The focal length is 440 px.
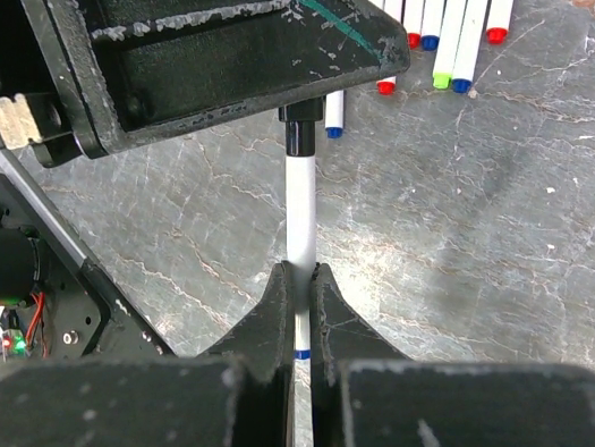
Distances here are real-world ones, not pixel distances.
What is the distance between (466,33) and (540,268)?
0.118 metres

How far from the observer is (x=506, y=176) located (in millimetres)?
209

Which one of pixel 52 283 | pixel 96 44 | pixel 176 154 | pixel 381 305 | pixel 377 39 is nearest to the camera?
pixel 96 44

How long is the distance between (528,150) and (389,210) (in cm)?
7.3

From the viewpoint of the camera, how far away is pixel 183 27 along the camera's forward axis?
0.103 m

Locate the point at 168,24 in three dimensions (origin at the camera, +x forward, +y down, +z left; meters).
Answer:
(0.101, -0.045, 0.029)

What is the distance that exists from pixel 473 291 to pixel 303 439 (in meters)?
0.158

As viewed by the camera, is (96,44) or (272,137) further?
(272,137)

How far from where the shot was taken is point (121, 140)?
0.098 m

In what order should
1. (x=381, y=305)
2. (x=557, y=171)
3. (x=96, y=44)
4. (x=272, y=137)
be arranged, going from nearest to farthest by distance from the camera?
(x=96, y=44), (x=557, y=171), (x=381, y=305), (x=272, y=137)

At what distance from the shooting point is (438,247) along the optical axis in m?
0.222

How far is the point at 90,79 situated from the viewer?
9.3 centimetres

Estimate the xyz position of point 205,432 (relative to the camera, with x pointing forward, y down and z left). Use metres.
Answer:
(0.031, 0.015, 0.006)

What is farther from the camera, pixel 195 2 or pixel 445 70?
pixel 445 70

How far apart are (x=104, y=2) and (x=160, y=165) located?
0.225 metres

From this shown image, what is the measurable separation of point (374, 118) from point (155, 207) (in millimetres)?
168

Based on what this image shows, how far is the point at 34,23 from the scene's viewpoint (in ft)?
0.290

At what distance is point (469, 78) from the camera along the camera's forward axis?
0.212 meters

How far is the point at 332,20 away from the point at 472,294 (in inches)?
5.99

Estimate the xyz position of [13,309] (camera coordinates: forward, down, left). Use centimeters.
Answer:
(36.9, 7.1, 23.6)

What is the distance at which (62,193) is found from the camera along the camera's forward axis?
1.212 ft

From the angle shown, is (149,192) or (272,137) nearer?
(272,137)

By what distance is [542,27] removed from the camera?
205 mm
